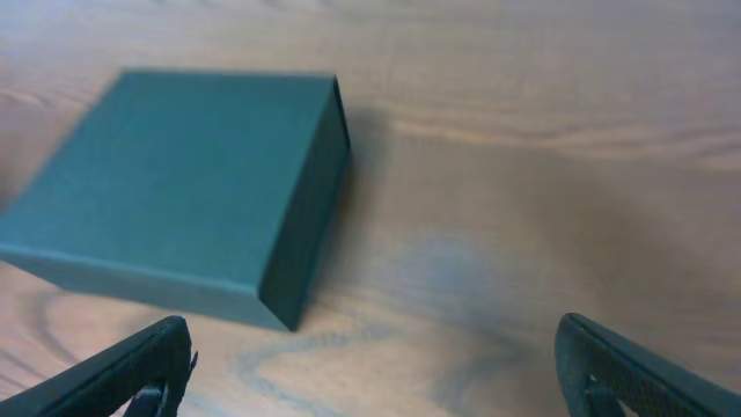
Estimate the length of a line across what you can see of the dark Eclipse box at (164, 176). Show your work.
Physical size ≈ 21.3 cm
Edge pixels: (53, 155), (332, 208)
Size in pixels = sqrt((332 - 53)^2 + (208 - 155)^2) = 284 px
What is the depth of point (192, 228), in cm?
22.9
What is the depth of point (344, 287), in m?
0.285
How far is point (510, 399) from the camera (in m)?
0.232
